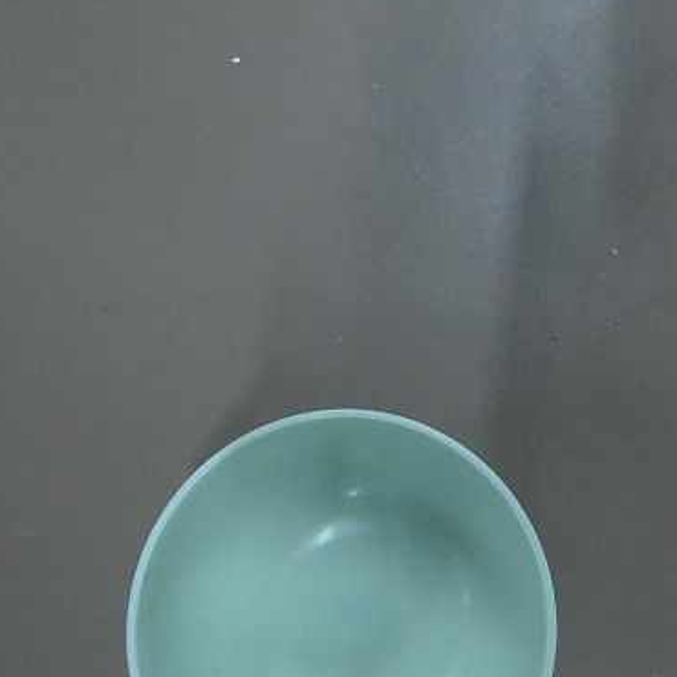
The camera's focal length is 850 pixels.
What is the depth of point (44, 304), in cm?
34.8
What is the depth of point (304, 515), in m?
0.316
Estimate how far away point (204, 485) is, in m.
0.278
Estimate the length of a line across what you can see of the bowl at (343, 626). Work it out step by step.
True size ≈ 13.4 cm
Edge pixels: (128, 619), (555, 619)
Size in the image = 555 − 128 = 427 px
